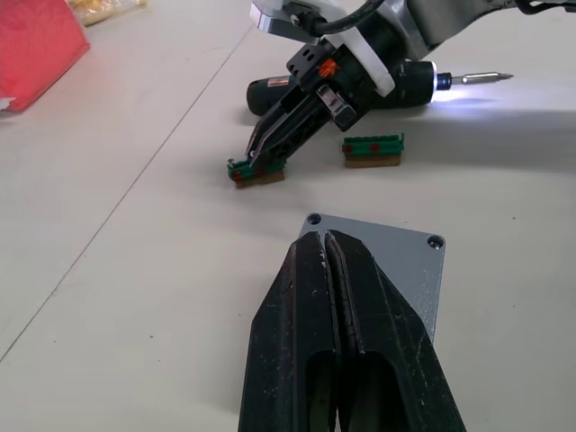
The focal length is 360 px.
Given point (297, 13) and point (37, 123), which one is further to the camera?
point (37, 123)

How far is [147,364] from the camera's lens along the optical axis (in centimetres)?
20.7

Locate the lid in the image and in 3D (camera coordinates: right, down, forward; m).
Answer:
[389, 263], at (0.045, 0.022, 0.158)

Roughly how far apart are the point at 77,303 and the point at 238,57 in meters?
0.330

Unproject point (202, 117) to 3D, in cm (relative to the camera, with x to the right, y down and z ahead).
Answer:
(-8.8, -10.0, 36.3)

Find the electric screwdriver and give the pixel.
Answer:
(415, 85)

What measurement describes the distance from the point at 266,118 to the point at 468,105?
181 millimetres

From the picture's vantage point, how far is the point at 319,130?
0.314 m

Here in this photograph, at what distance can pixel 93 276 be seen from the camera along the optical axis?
0.258 meters

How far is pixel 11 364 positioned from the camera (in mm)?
225

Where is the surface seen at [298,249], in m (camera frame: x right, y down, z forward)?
(0.002, 0.008, 0.078)

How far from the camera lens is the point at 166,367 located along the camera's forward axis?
204mm

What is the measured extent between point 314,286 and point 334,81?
0.191 meters

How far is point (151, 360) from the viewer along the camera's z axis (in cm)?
20.8

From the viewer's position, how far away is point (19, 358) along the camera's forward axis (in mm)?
227

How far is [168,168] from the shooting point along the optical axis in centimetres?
31.9

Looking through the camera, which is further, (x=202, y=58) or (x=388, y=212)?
(x=202, y=58)

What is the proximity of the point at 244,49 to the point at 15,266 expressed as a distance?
34.1 centimetres

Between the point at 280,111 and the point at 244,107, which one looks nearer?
the point at 280,111
